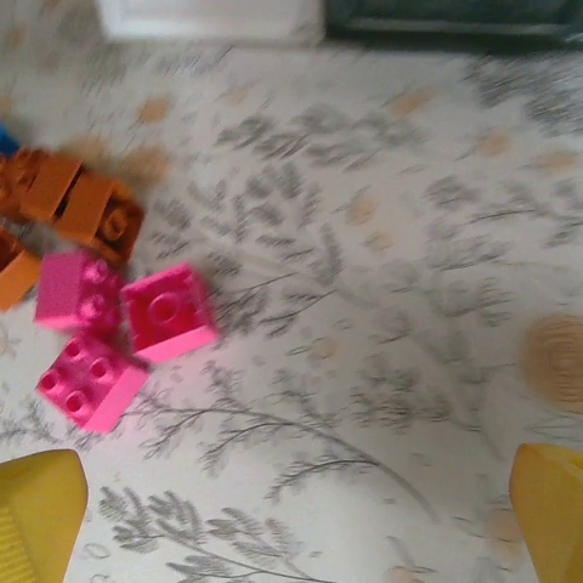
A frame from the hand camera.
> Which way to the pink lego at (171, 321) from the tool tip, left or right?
left
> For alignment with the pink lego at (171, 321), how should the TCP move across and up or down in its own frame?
5.0 centimeters to the left and 2.2 centimeters down
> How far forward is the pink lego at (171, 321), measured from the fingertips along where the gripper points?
roughly 10.3 centimeters
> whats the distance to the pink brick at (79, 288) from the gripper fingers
roughly 14.3 centimeters
